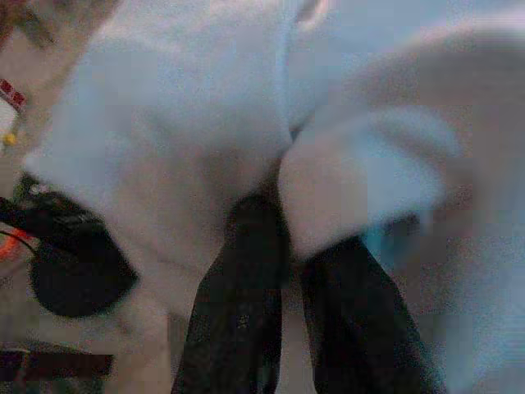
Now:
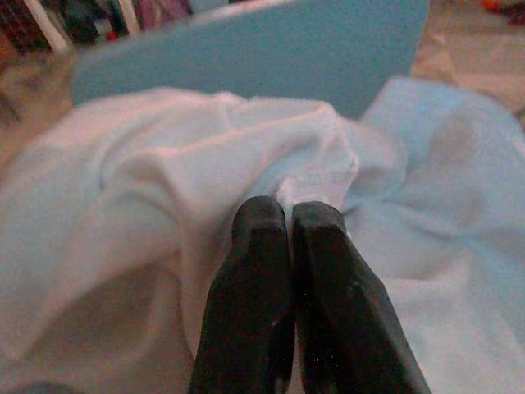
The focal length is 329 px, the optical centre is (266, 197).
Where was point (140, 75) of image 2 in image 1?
out of view
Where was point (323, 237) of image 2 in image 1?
on the gripper
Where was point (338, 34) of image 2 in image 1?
out of view
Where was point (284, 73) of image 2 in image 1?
out of view
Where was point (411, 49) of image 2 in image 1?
out of view
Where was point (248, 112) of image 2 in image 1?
out of view
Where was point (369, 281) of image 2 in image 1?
on the gripper
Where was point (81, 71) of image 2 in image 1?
out of view
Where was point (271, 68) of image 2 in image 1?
out of view
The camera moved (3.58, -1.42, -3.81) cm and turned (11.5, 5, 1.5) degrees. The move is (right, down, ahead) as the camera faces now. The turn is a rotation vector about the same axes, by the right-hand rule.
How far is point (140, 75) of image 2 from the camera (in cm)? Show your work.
Same point in image 1: out of view, so can't triangulate
Depth by eye ≈ 30.6 cm
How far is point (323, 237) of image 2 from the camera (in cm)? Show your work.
Same point in image 1: it moves with the camera, so can't triangulate
Depth by eye ≈ 7.1 cm
